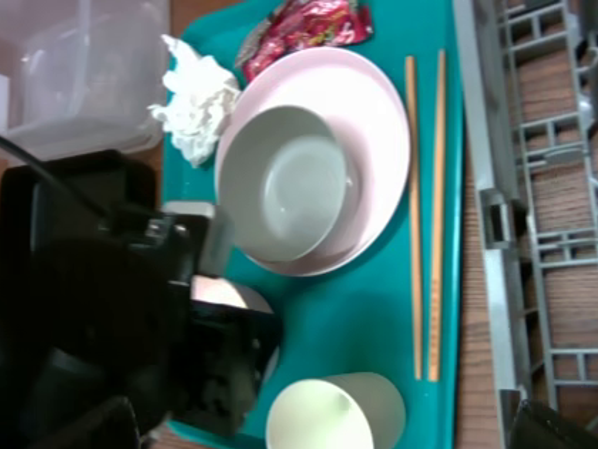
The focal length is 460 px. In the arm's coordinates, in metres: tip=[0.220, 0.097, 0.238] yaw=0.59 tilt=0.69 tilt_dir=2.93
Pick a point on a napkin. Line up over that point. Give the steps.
Napkin: at (201, 83)
Going straight down, the gripper lands at: (508, 324)
Gap right in the image: about -0.266 m
Gap up in the image: about 0.213 m
Image right, in the arm's axes = (cos(yaw), sin(yaw)) = (cos(0.59), sin(0.59)) = (0.831, 0.556)
Image up, in the arm's axes = (-sin(yaw), cos(yaw)) = (-0.556, 0.831)
Move = gap right * image right + gap up * image up = -0.266 * (0.831, 0.556) + 0.213 * (-0.556, 0.831) = (-0.339, 0.029) m
Target = tip + move = (0.220, 0.097) + (-0.339, 0.029) = (-0.119, 0.126) m
Distance to move = sqrt((-0.339)^2 + 0.029^2) = 0.340 m
Lined up before the move (within 0.02 m)? 0.340 >= 0.02, so no
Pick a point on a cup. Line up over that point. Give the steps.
Cup: at (336, 414)
Going straight down, the gripper lands at: (508, 324)
Gap right in the image: about -0.097 m
Gap up in the image: about -0.058 m
Image right, in the arm's axes = (cos(yaw), sin(yaw)) = (cos(0.59), sin(0.59)) = (0.831, 0.556)
Image up, in the arm's axes = (-sin(yaw), cos(yaw)) = (-0.556, 0.831)
Move = gap right * image right + gap up * image up = -0.097 * (0.831, 0.556) + (-0.058) * (-0.556, 0.831) = (-0.048, -0.102) m
Target = tip + move = (0.220, 0.097) + (-0.048, -0.102) = (0.172, -0.005) m
Distance to move = sqrt((-0.048)^2 + (-0.102)^2) = 0.113 m
Lined up before the move (within 0.02 m)? 0.113 >= 0.02, so no
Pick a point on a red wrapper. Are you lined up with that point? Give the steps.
Red wrapper: at (308, 23)
Going straight down, the gripper lands at: (508, 324)
Gap right in the image: about -0.144 m
Gap up in the image: about 0.235 m
Image right, in the arm's axes = (cos(yaw), sin(yaw)) = (cos(0.59), sin(0.59)) = (0.831, 0.556)
Image up, in the arm's axes = (-sin(yaw), cos(yaw)) = (-0.556, 0.831)
Move = gap right * image right + gap up * image up = -0.144 * (0.831, 0.556) + 0.235 * (-0.556, 0.831) = (-0.250, 0.115) m
Target = tip + move = (0.220, 0.097) + (-0.250, 0.115) = (-0.030, 0.212) m
Distance to move = sqrt((-0.250)^2 + 0.115^2) = 0.275 m
Lined up (within 0.02 m)? 0.275 >= 0.02, so no
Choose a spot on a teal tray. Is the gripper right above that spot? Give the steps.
Teal tray: at (343, 308)
Going straight down, the gripper lands at: (508, 324)
Gap right in the image: about -0.125 m
Gap up in the image: about 0.006 m
Image right, in the arm's axes = (cos(yaw), sin(yaw)) = (cos(0.59), sin(0.59)) = (0.831, 0.556)
Image up, in the arm's axes = (-sin(yaw), cos(yaw)) = (-0.556, 0.831)
Move = gap right * image right + gap up * image up = -0.125 * (0.831, 0.556) + 0.006 * (-0.556, 0.831) = (-0.107, -0.065) m
Target = tip + move = (0.220, 0.097) + (-0.107, -0.065) = (0.113, 0.032) m
Distance to move = sqrt((-0.107)^2 + (-0.065)^2) = 0.125 m
Lined up (within 0.02 m)? 0.125 >= 0.02, so no
